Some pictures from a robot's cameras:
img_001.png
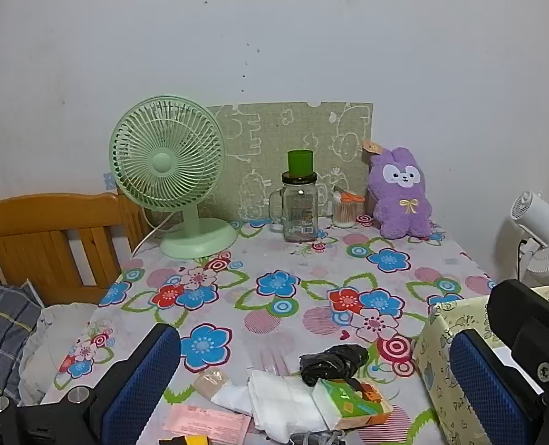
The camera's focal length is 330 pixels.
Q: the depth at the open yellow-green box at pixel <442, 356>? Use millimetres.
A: 267
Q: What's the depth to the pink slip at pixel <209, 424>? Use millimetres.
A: 290
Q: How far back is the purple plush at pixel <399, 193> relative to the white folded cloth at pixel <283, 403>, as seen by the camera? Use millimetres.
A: 386
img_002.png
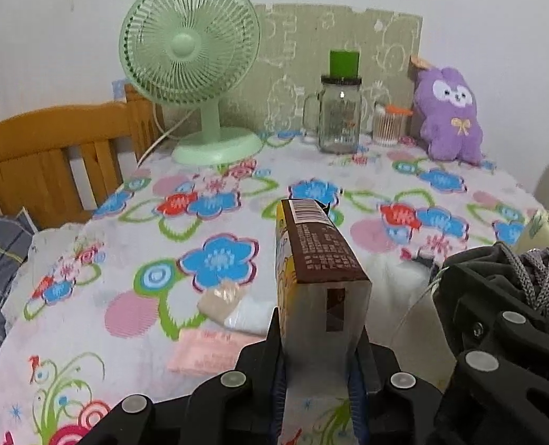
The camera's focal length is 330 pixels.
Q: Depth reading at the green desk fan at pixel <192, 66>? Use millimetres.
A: 420
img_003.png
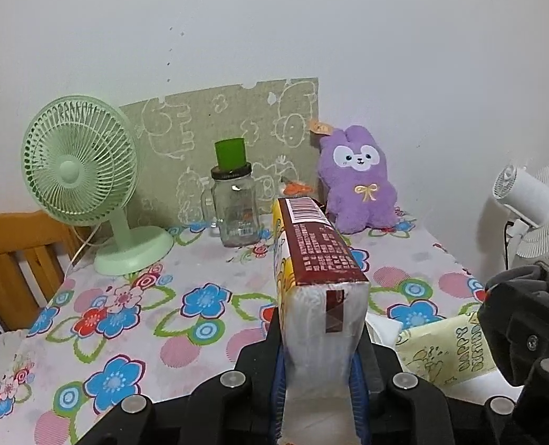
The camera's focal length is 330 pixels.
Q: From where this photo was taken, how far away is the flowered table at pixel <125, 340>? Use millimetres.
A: 383
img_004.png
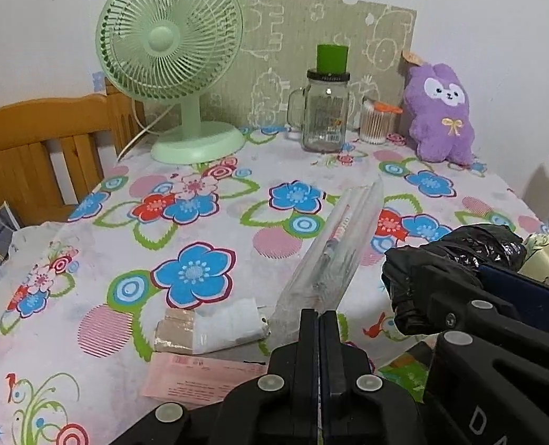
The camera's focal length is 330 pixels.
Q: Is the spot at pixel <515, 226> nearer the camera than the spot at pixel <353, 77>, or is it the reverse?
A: spot at pixel <515, 226>
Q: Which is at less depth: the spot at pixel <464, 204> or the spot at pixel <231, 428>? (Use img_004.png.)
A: spot at pixel <231, 428>
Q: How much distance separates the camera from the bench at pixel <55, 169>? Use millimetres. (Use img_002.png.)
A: 724
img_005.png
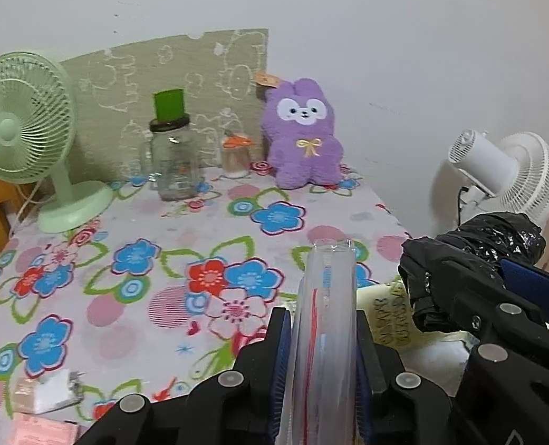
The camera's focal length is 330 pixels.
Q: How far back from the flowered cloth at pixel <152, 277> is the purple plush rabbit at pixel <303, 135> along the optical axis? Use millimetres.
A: 162
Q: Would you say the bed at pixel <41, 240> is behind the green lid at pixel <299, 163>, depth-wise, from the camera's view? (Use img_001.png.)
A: Yes
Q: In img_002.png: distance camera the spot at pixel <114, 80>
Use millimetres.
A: 632
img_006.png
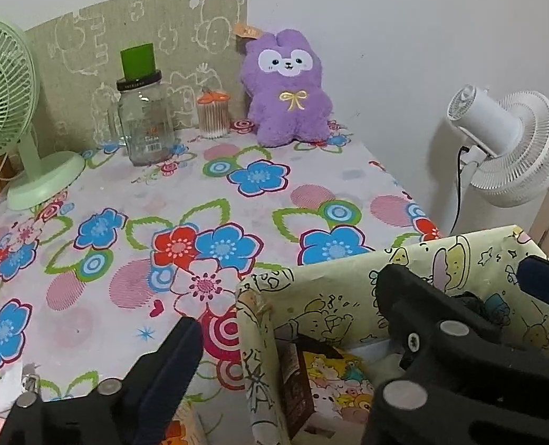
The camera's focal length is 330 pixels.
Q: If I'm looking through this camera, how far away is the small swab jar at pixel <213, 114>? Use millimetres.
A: 523
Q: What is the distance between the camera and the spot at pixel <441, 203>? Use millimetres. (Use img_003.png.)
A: 738
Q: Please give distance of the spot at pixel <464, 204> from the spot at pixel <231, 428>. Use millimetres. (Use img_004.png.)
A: 462
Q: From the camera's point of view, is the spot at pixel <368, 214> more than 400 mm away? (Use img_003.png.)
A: Yes
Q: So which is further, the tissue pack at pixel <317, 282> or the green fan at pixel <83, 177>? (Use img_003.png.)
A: green fan
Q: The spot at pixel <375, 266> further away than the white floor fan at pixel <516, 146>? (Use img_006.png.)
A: No
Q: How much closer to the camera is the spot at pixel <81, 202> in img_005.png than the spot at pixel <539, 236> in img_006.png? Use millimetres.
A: 423
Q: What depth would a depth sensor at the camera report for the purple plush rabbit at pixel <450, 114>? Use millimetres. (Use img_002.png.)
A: 525
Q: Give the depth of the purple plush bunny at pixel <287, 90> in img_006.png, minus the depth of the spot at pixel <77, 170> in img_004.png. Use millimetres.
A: -212
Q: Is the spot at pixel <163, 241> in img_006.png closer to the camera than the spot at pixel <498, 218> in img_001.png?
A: Yes
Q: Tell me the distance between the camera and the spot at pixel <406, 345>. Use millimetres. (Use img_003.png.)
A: 214
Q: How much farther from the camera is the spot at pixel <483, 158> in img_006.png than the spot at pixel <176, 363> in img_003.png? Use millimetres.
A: 245
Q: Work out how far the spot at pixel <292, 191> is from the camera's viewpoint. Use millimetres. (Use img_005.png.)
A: 565
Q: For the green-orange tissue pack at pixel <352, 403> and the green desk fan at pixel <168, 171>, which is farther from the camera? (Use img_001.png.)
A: green desk fan
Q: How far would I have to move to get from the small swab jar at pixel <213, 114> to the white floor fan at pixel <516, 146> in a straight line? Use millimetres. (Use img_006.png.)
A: 598
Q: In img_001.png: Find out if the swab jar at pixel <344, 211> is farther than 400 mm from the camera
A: Yes
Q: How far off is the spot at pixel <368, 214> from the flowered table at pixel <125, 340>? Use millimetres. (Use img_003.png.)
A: 448
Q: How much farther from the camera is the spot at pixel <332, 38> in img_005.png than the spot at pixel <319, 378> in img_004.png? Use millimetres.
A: 494
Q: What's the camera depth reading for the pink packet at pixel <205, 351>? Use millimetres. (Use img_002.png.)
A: 227
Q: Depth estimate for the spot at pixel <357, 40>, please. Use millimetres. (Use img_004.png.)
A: 558
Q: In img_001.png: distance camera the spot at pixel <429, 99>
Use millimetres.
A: 694
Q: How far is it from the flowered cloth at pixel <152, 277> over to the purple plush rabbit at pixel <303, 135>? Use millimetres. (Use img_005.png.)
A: 340
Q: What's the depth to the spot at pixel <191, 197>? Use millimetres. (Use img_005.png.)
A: 560
